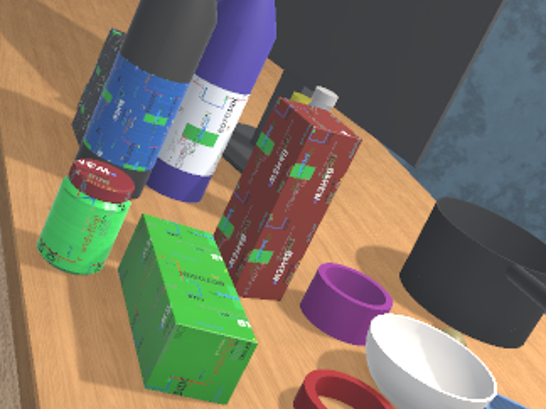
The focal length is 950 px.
pixel 273,196 depth from viewpoint	38.5 inches
sensor-to-bowl located at 428,364 distance	40.2 inches
Euclidean the box located at 282,197–pixel 120,98	9.2 inches
pixel 120,98 camera range	42.2 inches
camera depth of the jar located at 85,217	34.6 inches
larger camera distance the box located at 282,197 or the pot located at 481,276	the pot
camera range to pixel 224,197	50.1 inches
